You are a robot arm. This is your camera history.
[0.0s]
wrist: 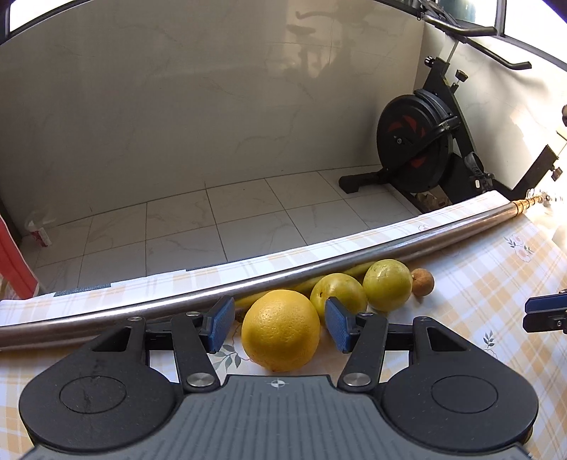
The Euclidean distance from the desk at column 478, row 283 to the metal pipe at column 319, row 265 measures 8 in.
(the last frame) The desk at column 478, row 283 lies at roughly 10 in from the camera.
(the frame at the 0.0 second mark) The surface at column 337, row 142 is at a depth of 52 in.
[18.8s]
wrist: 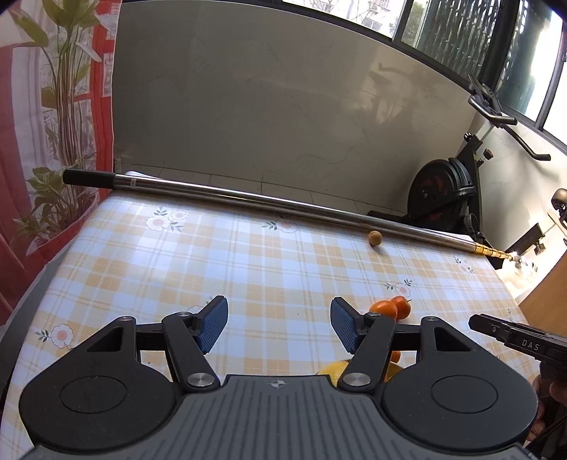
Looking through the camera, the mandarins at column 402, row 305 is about 13 in away.
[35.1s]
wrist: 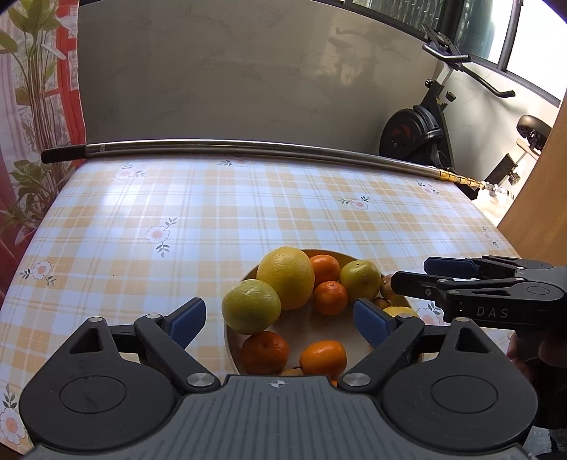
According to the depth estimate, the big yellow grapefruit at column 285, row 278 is 9 in from the camera.
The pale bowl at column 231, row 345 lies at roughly 8 in from the camera.
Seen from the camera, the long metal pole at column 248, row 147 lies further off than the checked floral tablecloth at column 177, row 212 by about 6 in.
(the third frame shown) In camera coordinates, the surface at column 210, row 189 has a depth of 16 in.
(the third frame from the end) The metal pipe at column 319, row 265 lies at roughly 9 in from the camera.
